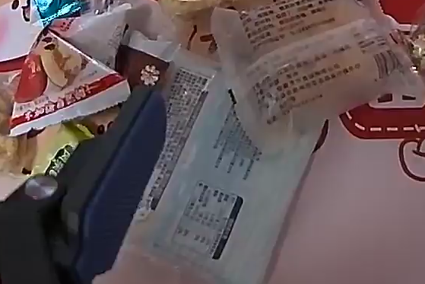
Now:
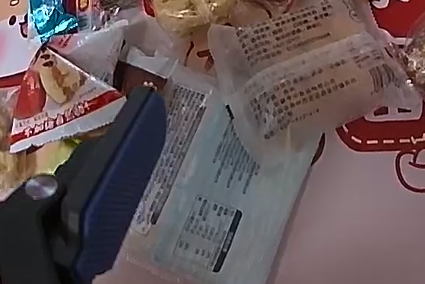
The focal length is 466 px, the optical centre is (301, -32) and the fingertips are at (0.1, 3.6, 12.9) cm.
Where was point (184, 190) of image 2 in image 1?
[184, 176]
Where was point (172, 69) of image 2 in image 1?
[174, 53]
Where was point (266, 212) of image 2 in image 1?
[267, 199]
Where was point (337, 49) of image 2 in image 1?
[342, 34]
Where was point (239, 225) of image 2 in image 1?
[240, 212]
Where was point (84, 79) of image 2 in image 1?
[85, 62]
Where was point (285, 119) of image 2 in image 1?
[288, 105]
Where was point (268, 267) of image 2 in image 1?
[268, 255]
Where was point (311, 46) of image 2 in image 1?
[315, 31]
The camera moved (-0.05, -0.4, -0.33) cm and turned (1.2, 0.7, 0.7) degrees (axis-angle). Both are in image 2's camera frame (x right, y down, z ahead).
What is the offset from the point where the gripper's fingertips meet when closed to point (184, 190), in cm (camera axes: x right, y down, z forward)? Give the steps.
Match in image 1: (184, 176)
Lens distortion: too large to triangulate
Depth by eye ≈ 25.2 cm
Right of the camera ≈ -7.1 cm
Down from the camera ≈ 13.4 cm
From the fingertips = (right, down, depth) - fingertips = (-7.1, 13.4, 25.2) - (0.1, 3.6, 12.9) = (-7.2, 9.8, 12.3) cm
Is that point where the fingertips would close? no
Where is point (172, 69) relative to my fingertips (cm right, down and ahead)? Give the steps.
Match in image 1: (174, 53)
Lens distortion: small
Corrected for the turn = (174, 53) rotated by (-1.2, -0.7, -0.7) degrees = (168, 65)
Shift in x = 168 - 172 = -4 px, too small to triangulate
Depth by eye ≈ 29.5 cm
Right of the camera ≈ -8.6 cm
Down from the camera ≈ 6.7 cm
From the fingertips = (right, down, depth) - fingertips = (-8.6, 6.7, 29.5) - (0.1, 3.6, 12.9) = (-8.7, 3.1, 16.6) cm
Is that point where the fingertips would close? no
